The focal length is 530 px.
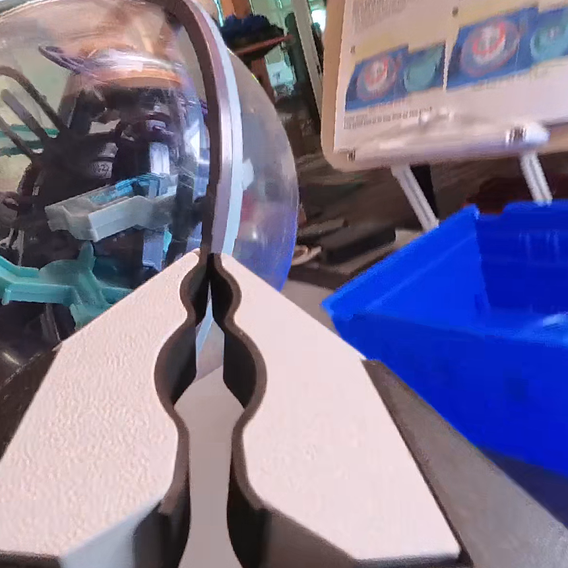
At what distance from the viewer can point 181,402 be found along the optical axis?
53.4 centimetres

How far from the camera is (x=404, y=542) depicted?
6.7 cm

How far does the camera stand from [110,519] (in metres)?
0.064

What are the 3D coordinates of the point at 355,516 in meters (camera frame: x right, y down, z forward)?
(0.008, 0.030, 0.069)

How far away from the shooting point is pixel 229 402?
512 mm

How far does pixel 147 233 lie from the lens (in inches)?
6.14

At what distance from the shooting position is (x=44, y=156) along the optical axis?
0.156m

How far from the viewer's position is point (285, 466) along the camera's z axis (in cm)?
7.4

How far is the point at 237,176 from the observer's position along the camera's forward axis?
0.147m

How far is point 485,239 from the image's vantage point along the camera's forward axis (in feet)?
1.742
